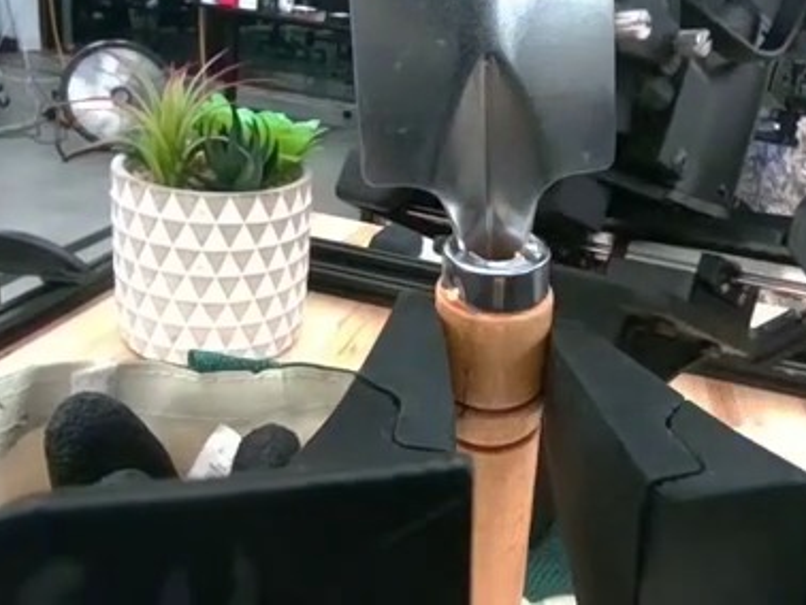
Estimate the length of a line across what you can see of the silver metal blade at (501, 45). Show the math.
True span ≈ 3.4 cm
Edge pixels: (354, 49), (612, 43)
Apparent span = √((612 − 354)² + (49 − 43)²) = 258 px
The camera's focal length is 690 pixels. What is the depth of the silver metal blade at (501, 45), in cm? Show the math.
Depth = focal length × true span / apparent span = 690 × 3.4 / 258 = 9.1 cm
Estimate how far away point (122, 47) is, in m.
3.418
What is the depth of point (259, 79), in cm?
458.7
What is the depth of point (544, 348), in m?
0.094
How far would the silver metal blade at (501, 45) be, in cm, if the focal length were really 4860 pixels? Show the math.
Depth = focal length × true span / apparent span = 4860 × 3.4 / 258 = 64.0 cm
